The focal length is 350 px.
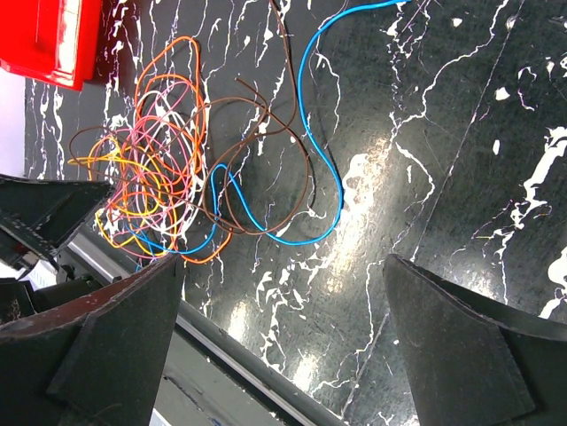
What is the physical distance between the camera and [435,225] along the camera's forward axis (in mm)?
217

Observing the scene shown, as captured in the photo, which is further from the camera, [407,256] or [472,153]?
[407,256]

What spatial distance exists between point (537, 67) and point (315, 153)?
0.137 meters

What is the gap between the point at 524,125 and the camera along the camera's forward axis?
0.184m

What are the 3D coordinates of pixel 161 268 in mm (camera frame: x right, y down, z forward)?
(-45, 19, 124)

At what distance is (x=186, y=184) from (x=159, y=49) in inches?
5.30

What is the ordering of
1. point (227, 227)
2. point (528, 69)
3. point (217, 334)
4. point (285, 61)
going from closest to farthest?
point (528, 69)
point (285, 61)
point (227, 227)
point (217, 334)

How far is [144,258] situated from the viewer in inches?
15.54

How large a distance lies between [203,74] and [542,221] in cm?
27.7

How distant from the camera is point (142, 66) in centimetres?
35.2

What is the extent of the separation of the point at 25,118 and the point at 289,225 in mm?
492

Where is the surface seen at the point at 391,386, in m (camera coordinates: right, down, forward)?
(0.075, 0.122, 0.248)

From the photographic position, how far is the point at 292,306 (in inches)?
11.31

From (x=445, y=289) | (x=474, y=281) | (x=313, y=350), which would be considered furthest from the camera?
(x=313, y=350)

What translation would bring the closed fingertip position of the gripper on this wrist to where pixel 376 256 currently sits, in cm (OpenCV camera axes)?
(6.4, 0.8, 9.2)

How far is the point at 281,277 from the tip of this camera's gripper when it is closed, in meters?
0.144

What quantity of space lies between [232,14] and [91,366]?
0.284 meters

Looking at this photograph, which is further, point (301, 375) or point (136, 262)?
point (136, 262)

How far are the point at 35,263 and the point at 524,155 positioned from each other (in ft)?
1.120

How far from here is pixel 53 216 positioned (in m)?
0.277

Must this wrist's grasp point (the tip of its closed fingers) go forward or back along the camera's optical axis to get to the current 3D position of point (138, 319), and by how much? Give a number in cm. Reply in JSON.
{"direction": "back", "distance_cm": 4.5}

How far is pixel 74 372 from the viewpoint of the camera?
0.240ft

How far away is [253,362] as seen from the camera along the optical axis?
0.325 meters

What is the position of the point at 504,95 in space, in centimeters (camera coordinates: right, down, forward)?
(11.9, -6.6, 18.7)

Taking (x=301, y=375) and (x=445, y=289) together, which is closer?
(x=445, y=289)

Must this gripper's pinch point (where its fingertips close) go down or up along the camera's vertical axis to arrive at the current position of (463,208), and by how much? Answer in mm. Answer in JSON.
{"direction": "up", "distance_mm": 25}

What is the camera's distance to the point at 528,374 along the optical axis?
0.061 m
